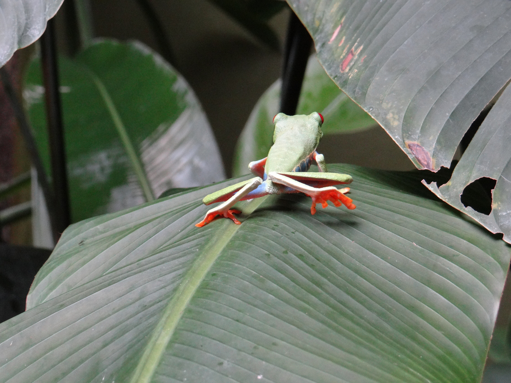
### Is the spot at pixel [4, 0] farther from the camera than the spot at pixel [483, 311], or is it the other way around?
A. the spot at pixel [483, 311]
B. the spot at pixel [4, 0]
B

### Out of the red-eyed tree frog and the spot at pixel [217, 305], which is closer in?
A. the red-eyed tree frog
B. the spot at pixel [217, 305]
B

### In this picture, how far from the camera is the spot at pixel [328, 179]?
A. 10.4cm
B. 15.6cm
B

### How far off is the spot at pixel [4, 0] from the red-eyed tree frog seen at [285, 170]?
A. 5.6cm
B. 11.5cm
B

